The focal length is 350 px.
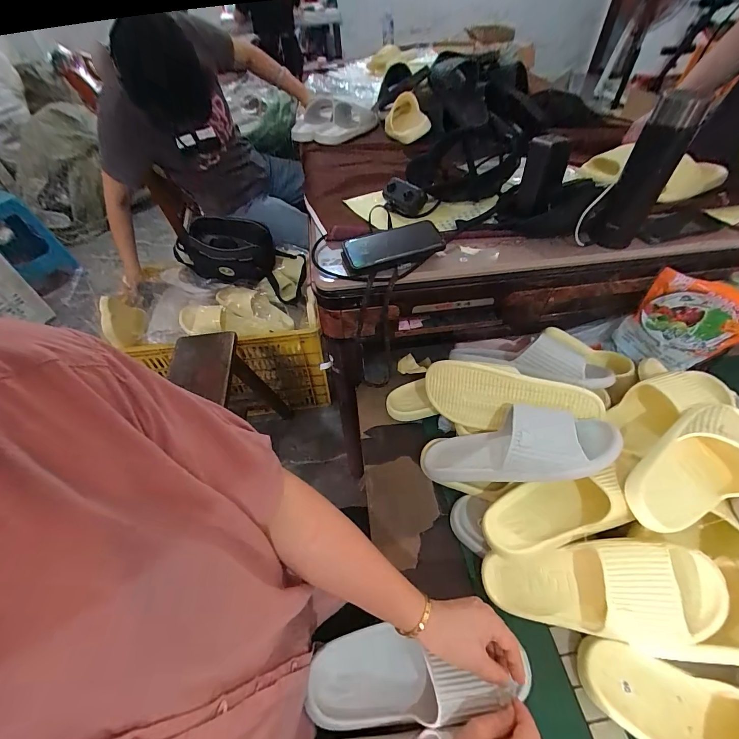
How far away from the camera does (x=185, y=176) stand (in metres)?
1.21

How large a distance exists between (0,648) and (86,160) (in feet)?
9.24

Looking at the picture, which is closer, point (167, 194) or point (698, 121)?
point (698, 121)

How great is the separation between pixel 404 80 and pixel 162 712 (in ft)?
4.66

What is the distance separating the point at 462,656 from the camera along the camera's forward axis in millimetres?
379

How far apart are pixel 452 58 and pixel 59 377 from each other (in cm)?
132.5

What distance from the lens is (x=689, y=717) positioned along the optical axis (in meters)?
0.39

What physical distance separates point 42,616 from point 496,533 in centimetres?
45.2

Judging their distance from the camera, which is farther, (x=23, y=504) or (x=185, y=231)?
(x=185, y=231)

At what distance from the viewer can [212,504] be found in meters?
0.28

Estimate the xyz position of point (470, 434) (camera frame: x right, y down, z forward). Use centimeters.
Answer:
(16.7, 10.8, 57.9)

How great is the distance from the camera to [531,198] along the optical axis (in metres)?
0.67

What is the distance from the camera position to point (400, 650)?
0.44 meters

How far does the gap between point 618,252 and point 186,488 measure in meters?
0.72

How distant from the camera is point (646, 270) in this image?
633 millimetres

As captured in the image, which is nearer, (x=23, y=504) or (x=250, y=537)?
(x=23, y=504)

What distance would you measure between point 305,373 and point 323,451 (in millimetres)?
283

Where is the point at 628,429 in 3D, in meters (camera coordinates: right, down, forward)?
(0.408, 0.095, 0.548)

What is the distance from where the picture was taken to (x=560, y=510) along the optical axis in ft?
1.52

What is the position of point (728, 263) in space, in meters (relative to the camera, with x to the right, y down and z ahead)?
(0.664, -0.196, 0.645)

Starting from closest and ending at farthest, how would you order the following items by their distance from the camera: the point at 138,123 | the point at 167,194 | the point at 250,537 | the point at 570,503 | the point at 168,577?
1. the point at 168,577
2. the point at 250,537
3. the point at 570,503
4. the point at 138,123
5. the point at 167,194

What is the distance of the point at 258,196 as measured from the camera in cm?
129.1

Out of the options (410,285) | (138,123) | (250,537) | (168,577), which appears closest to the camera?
(168,577)
